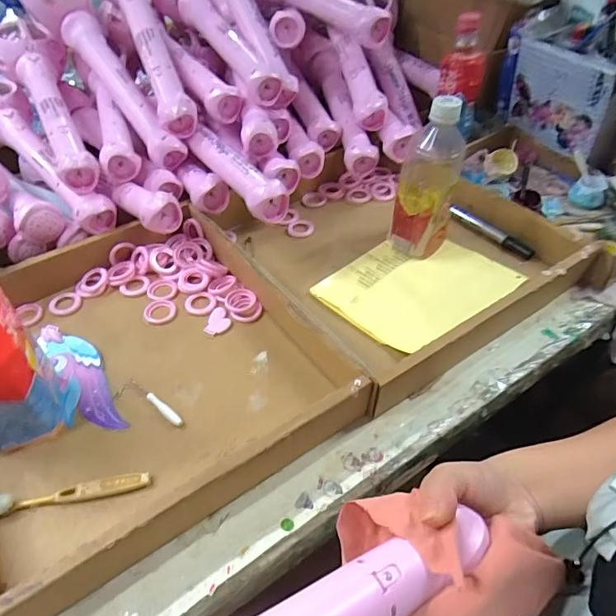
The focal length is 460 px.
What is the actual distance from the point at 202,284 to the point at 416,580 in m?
0.409

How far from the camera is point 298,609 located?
0.734 feet

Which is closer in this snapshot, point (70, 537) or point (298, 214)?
point (70, 537)

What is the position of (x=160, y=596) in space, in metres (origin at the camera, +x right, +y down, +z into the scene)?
(-0.115, 0.224, 0.338)

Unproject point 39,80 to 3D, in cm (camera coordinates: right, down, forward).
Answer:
(-36.3, -30.5, 62.5)

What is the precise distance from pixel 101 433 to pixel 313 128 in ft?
1.682

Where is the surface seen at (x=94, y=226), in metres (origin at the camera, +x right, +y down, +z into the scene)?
(-0.269, -0.100, 0.572)

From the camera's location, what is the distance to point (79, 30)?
633 mm

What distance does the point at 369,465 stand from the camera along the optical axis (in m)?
0.416

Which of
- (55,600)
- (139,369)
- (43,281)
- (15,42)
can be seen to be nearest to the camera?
(55,600)

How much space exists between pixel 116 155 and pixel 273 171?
19.3 cm

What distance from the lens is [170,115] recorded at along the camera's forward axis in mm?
577

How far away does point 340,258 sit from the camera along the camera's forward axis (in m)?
0.622

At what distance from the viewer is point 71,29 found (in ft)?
2.087

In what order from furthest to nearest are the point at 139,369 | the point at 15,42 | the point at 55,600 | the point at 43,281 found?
the point at 15,42 → the point at 43,281 → the point at 139,369 → the point at 55,600

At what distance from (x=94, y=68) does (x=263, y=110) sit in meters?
0.247

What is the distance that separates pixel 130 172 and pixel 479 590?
564mm

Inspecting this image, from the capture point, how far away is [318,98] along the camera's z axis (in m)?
0.747

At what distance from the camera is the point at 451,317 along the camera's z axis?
556 millimetres

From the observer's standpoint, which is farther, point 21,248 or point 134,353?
point 21,248

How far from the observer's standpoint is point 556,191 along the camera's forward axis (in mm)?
736

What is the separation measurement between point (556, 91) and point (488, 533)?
0.660 m

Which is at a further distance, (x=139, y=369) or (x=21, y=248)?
(x=21, y=248)
